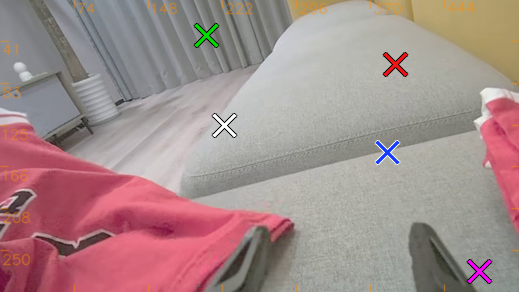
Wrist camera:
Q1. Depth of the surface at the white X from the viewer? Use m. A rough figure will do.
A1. 0.66 m, roughly.

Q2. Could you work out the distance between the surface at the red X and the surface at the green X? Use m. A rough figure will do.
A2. About 3.27 m.

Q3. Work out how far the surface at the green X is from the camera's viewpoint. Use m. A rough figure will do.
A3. 3.68 m, roughly.

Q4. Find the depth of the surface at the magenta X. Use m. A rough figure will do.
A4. I'd estimate 0.15 m.

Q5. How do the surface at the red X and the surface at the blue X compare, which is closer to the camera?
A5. The surface at the blue X is closest.

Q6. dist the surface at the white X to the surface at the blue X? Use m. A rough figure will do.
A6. Somewhere around 0.37 m.

